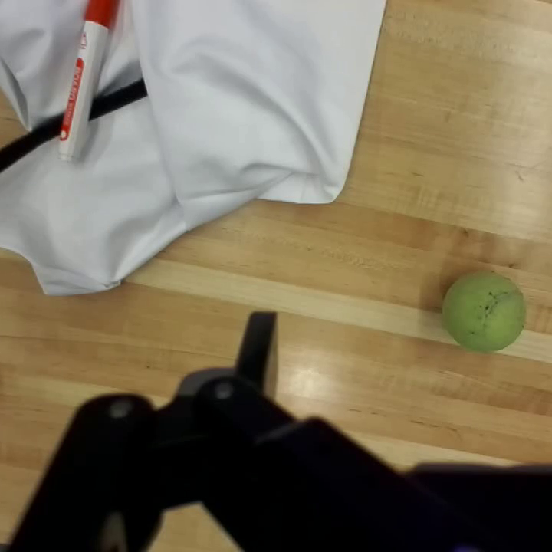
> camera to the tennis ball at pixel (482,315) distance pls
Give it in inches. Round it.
17 in
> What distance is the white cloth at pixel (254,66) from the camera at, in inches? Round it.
16 in
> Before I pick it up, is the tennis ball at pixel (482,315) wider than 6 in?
no
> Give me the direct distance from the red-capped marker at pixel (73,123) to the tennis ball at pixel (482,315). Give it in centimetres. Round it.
33 cm
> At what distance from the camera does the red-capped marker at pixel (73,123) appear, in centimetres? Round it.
41 cm
